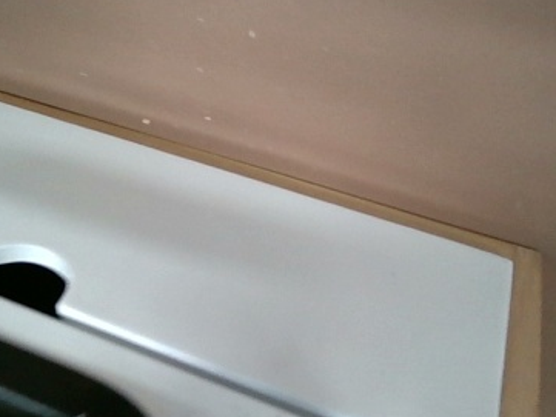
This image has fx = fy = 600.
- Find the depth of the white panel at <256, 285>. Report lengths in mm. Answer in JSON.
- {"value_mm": 206}
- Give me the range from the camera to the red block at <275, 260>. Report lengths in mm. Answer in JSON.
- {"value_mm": null}
